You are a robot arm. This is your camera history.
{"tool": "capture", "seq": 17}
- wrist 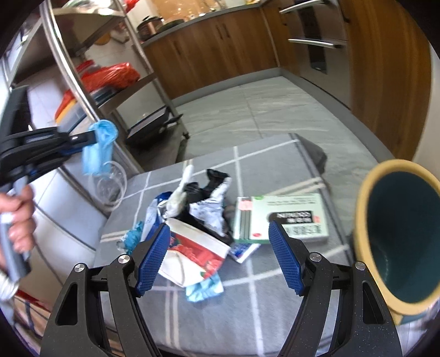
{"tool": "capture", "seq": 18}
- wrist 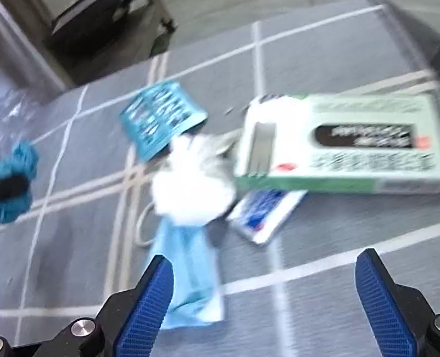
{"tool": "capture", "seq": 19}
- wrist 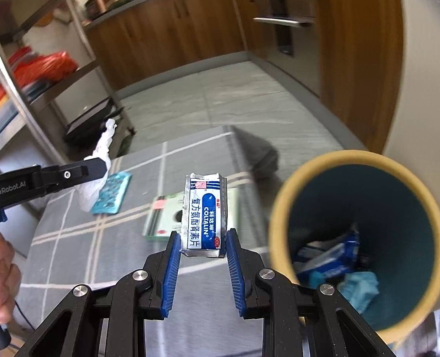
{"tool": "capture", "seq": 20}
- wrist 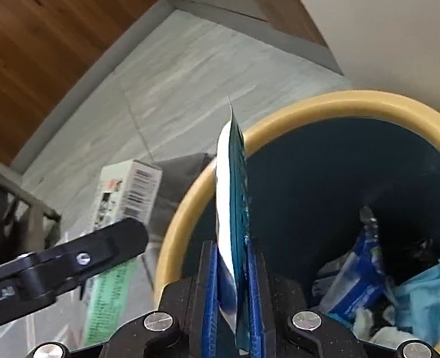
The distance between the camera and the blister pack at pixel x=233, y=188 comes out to 120 millimeters.
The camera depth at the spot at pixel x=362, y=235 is 360 millimeters.
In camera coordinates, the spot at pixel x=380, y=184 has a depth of 324 millimeters.
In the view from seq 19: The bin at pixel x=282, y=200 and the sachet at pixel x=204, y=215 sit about 130 millimeters from each other.
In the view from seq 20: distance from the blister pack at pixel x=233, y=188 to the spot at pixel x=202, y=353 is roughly 59 millimeters
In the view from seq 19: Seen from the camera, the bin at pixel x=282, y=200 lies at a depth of 226 millimeters.
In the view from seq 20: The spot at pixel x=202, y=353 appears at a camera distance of 74 millimeters.
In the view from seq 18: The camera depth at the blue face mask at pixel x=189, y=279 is 184 millimeters.
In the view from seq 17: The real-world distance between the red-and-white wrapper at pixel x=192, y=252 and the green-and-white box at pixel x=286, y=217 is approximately 131 millimeters.
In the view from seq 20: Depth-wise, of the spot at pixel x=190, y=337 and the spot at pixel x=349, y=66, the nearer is the spot at pixel x=190, y=337.
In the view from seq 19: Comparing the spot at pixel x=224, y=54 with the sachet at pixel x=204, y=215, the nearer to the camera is the sachet at pixel x=204, y=215.
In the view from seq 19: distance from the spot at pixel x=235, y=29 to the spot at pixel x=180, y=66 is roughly 545 millimeters
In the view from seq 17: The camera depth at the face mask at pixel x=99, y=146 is 170 millimeters.
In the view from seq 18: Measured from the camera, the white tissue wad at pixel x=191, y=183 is 203 millimeters away.
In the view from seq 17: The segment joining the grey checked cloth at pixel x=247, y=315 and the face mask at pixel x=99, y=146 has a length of 282 millimeters.
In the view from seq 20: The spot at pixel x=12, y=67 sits 1457 millimeters from the camera.
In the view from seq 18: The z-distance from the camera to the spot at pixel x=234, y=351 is 176 millimeters.
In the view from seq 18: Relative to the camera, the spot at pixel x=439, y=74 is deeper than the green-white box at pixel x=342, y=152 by 179 millimeters.
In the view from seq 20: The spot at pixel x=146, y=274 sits 352 millimeters from the camera.
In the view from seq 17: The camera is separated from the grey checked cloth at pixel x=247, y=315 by 162 millimeters.
